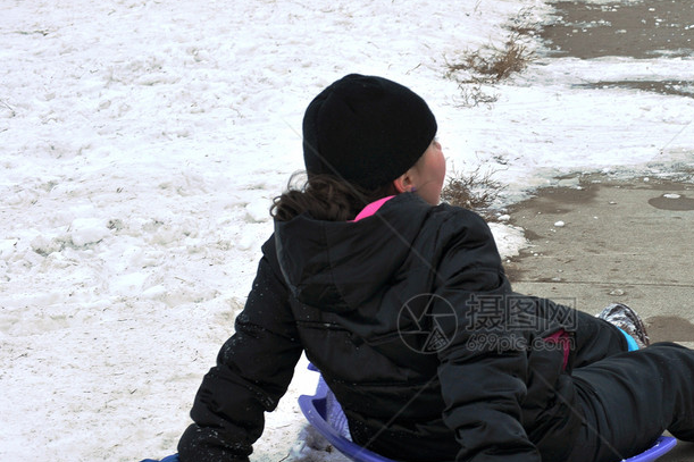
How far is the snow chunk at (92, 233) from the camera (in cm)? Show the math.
Edges: (69, 232), (109, 232)
True size ≈ 18.7 cm
Apparent size = 109 − 69 = 40 px
Focal length ≈ 1970 px
Distance = focal length × true size ÷ apparent size = 1970 × 18.7 ÷ 40 = 921.0 cm
